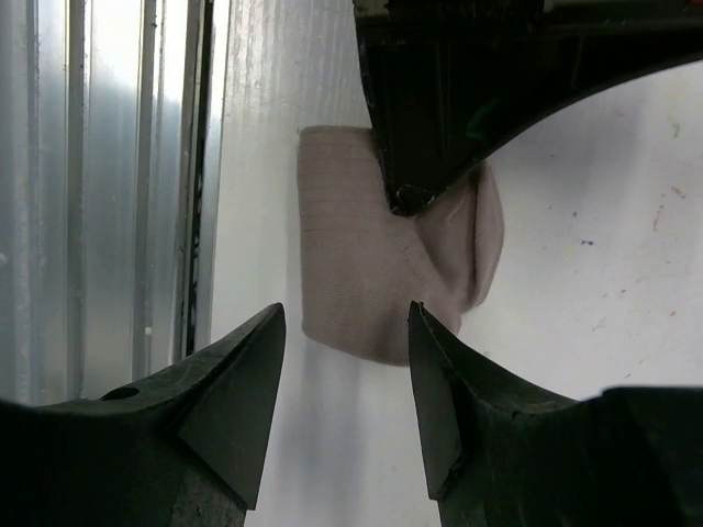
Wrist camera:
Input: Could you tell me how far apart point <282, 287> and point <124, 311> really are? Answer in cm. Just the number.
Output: 7.4
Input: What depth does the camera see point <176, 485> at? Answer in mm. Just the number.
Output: 67
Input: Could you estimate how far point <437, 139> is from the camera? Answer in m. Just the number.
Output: 0.152
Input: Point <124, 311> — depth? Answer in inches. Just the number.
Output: 7.8
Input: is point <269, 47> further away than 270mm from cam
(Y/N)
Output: N
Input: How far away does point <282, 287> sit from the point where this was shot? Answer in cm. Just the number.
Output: 20.4
